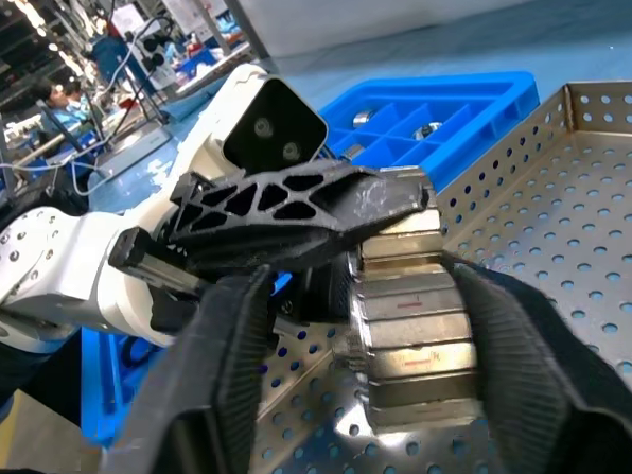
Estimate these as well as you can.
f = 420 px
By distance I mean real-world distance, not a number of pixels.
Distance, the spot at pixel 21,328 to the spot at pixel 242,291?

18.9 centimeters.

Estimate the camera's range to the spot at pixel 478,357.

8.6 centimeters.

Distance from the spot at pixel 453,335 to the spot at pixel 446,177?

21.5 centimeters.

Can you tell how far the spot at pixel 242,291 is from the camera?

8.7 centimeters.

